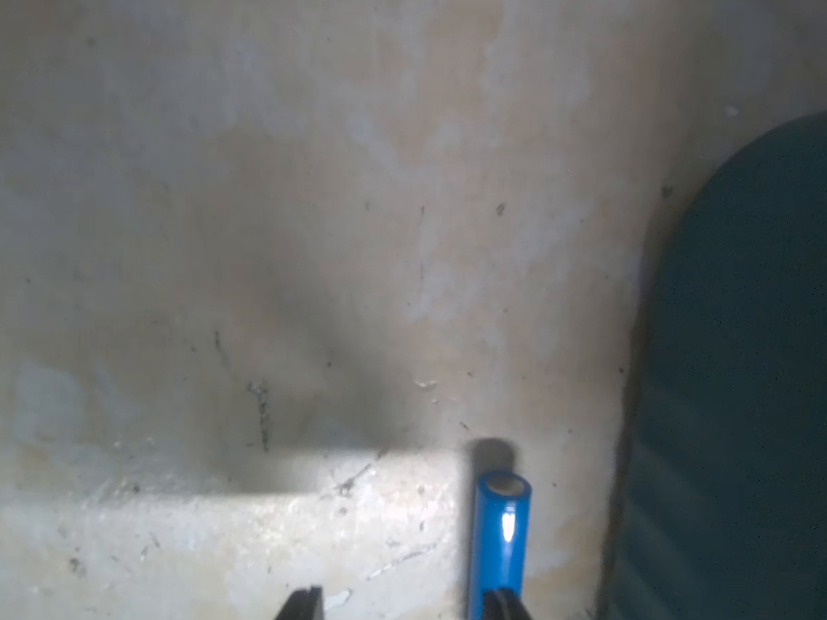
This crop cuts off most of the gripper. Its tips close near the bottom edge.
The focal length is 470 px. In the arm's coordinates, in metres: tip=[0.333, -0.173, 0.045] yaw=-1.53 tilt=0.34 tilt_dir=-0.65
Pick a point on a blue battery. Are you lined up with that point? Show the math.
Blue battery: at (502, 534)
Where the gripper would land: (392, 523)
Error right in the picture ≈ 0.025 m
Error up in the picture ≈ 0.001 m
Picture right, in the arm's axes = (cos(yaw), sin(yaw)) = (cos(-1.53), sin(-1.53)) = (0.041, -0.999)
Picture up, in the arm's axes = (-sin(yaw), cos(yaw)) = (0.999, 0.041)
Move = error right · picture right + error up · picture up = 0.025 · (0.041, -0.999) + 0.001 · (0.999, 0.041) = (0.002, -0.025) m
Goal = tip + move = (0.333, -0.173) + (0.002, -0.025) = (0.335, -0.198) m
Distance to move = √(0.002² + (-0.025)²) = 0.025 m
Lined up (within 0.02 m)? 0.025 ≥ 0.02, so no
